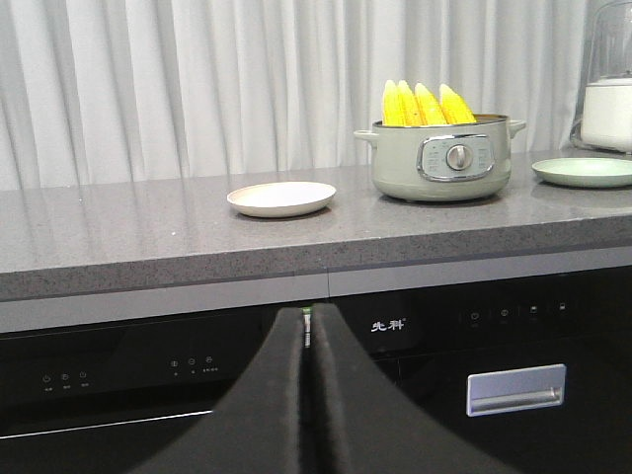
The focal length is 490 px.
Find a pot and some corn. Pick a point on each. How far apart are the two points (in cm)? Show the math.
Pot: at (429, 162), depth ≈ 79.1 cm
Corn: at (457, 113), depth ≈ 92.6 cm
Offset across the image ≈ 13.8 cm
Depth offset = 92.6 − 79.1 = 13.5 cm
Straight-line distance = √(offset across the image² + depth offset²) = √(13.8² + 13.5²) = 19.3 cm
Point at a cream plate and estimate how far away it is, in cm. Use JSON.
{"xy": [589, 167], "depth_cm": 99.1}
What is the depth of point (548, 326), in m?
0.771
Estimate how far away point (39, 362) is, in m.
0.685
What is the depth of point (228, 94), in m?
1.247
